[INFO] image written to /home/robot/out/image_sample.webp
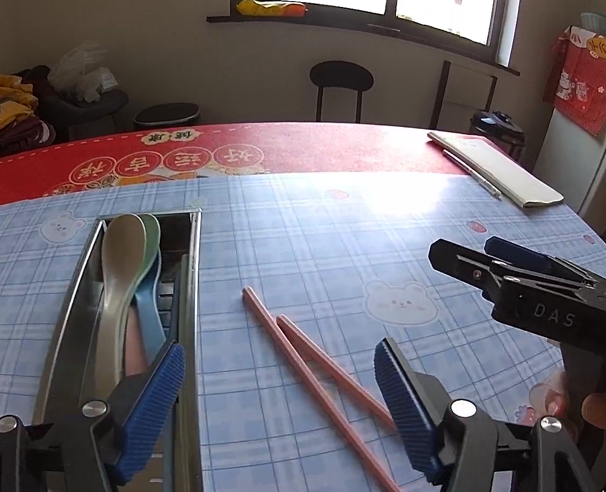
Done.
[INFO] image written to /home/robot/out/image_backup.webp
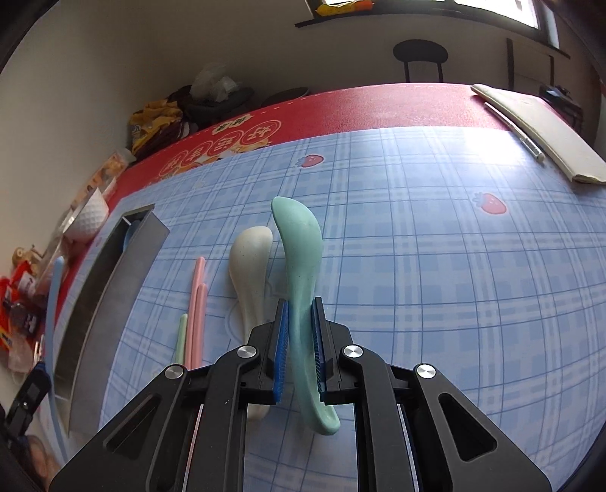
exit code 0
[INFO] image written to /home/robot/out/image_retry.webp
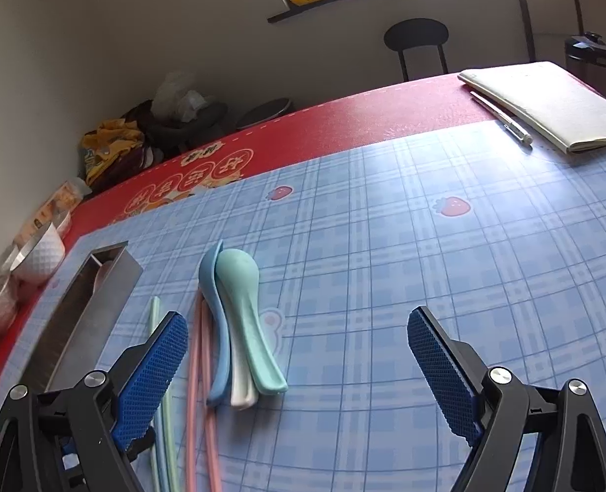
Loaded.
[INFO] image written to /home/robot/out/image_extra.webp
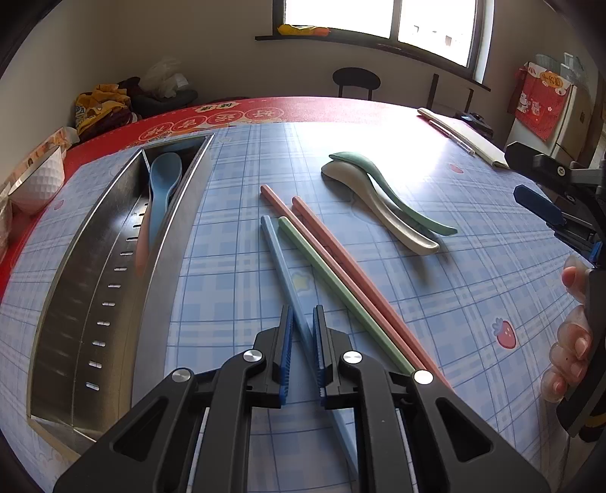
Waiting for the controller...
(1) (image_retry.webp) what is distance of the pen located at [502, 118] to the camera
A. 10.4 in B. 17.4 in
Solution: A
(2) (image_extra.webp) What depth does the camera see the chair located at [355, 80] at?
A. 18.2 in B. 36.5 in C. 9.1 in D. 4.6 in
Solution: B
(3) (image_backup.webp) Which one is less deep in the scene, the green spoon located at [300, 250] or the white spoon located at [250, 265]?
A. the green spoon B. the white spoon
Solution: A
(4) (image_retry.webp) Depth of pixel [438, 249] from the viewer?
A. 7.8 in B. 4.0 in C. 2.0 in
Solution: A
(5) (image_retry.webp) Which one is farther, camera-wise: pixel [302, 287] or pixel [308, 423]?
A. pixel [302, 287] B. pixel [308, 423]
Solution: A
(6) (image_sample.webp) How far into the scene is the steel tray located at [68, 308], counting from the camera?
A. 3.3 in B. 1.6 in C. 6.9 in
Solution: C
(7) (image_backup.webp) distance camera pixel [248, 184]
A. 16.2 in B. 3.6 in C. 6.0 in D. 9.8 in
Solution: D
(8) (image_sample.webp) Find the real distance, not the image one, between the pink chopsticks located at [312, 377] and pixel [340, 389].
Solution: 0.8 in
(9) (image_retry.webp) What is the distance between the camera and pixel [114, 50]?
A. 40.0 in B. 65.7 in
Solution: A
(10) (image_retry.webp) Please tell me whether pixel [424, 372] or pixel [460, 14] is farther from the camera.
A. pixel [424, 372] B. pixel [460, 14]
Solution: B
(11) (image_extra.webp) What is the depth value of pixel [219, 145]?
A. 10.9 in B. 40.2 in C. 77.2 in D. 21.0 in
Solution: A
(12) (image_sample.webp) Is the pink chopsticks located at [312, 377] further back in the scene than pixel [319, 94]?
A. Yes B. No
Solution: B
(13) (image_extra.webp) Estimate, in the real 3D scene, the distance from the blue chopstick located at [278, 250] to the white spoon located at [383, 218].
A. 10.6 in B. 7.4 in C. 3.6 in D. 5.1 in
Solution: C
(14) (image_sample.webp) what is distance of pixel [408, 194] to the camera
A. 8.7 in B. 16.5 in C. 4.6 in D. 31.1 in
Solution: B
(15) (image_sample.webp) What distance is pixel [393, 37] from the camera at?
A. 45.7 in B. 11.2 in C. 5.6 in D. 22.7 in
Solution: A
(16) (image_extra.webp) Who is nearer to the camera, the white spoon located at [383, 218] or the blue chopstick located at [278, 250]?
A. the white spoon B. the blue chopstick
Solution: B
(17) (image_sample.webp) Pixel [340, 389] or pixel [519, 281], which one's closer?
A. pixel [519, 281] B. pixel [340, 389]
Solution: A
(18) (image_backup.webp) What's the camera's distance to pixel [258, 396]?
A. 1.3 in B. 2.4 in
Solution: B
